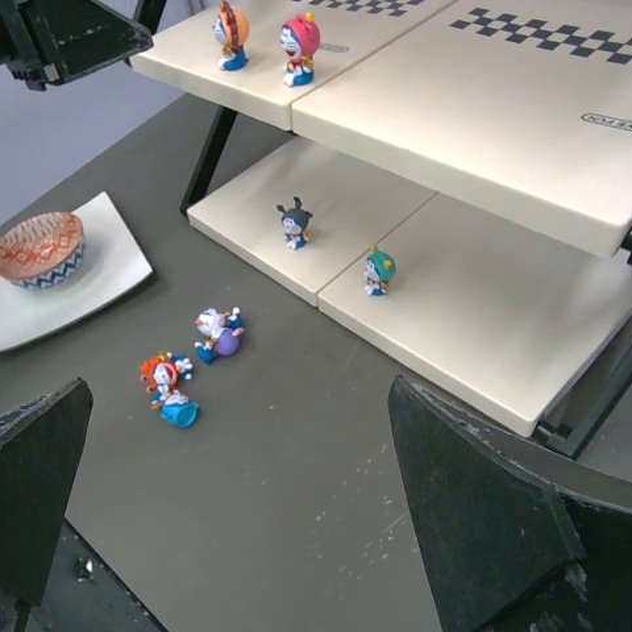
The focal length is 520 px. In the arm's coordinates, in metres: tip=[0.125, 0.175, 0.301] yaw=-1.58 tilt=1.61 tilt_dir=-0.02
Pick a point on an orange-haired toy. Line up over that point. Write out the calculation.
Orange-haired toy: at (232, 25)
Going straight down, the gripper lands at: (325, 623)
Offset right in the picture ~ -0.011 m
Offset up in the picture ~ 0.352 m
Picture right, in the arm's axes = (cos(yaw), sin(yaw)) = (cos(-1.58), sin(-1.58)) = (-0.009, -1.000)
Picture up, in the arm's axes = (-sin(yaw), cos(yaw)) = (1.000, -0.009)
Move = offset right * picture right + offset up * picture up = -0.011 * (-0.009, -1.000) + 0.352 * (1.000, -0.009) = (0.352, 0.008) m
New position = tip + move = (0.125, 0.175) + (0.352, 0.008) = (0.477, 0.183) m
Length of the move = sqrt(0.352**2 + 0.008**2) = 0.352 m
Already lined up (within 0.02 m)? 0.352 >= 0.02, so no
